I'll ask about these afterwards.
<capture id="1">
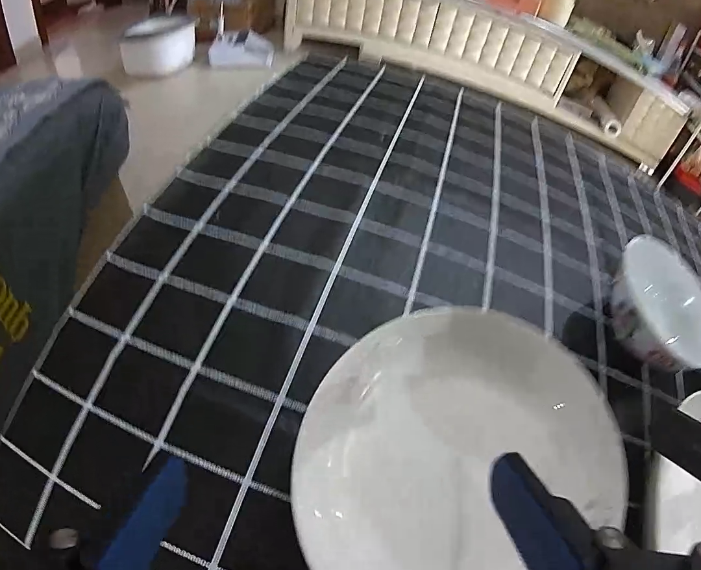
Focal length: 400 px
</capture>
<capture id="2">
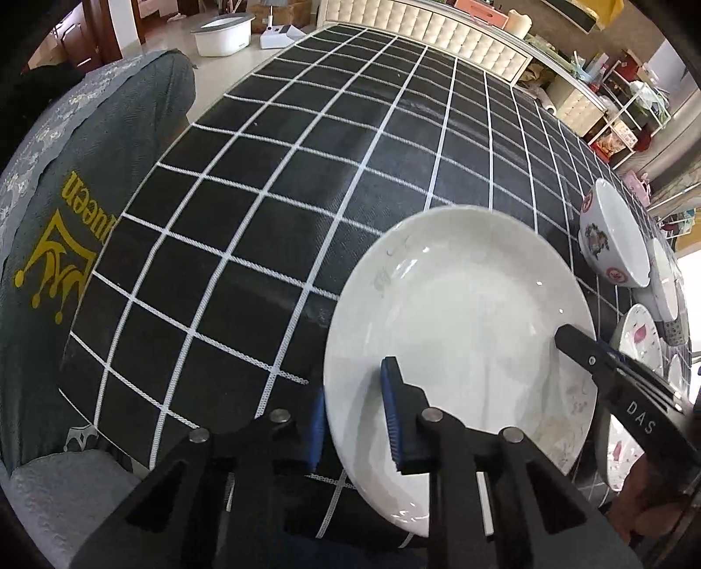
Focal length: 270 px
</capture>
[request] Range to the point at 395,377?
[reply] That's 101 mm.
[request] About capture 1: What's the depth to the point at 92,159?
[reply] It's about 438 mm away.
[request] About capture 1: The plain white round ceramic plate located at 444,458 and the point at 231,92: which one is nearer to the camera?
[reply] Going with the plain white round ceramic plate located at 444,458.
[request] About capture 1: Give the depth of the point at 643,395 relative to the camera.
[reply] 235 mm.
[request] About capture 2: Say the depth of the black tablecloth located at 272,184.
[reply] Looks like 156 mm.
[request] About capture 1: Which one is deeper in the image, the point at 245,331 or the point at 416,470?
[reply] The more distant is the point at 245,331.
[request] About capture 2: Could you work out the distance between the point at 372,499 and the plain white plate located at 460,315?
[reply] 104 mm or so.
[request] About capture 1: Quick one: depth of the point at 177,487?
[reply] I'd estimate 89 mm.
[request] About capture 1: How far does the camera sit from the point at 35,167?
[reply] 348 mm or so.
